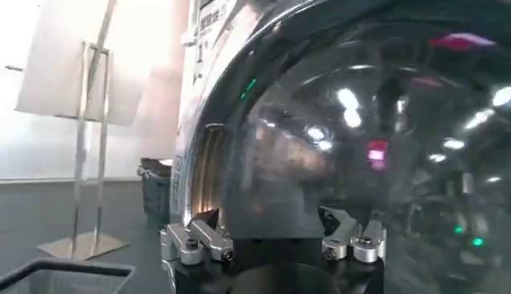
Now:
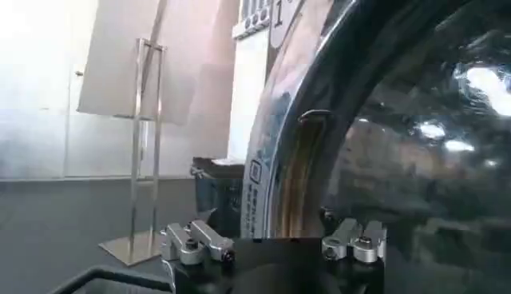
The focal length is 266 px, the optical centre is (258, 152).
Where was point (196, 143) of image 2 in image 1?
[144, 144]
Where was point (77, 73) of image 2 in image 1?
[7, 67]
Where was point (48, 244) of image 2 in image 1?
out of view
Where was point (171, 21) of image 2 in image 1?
[118, 26]
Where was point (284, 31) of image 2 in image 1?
[203, 64]
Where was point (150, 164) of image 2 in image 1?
[95, 166]
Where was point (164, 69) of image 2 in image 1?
[110, 72]
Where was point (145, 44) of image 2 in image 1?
[91, 47]
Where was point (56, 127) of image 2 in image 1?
out of view
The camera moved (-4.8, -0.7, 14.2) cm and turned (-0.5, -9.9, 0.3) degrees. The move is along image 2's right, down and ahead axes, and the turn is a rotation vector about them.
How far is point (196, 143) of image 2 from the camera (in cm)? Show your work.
Same point in image 1: (144, 144)
Lens distortion: small
With the camera's turn undone = (144, 144) rotated by (0.5, 9.9, -0.3) degrees = (195, 143)
Parallax in x = 195 - 196 = -1 px, too small to triangulate
Depth ≈ 325.0 cm
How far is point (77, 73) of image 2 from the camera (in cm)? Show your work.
Same point in image 1: (7, 67)
Lens distortion: small
With the camera's turn undone = (7, 67) rotated by (0.5, 9.9, -0.3) degrees = (81, 77)
Parallax in x = 81 - 77 = 4 px, too small to triangulate
Depth ≈ 257.6 cm
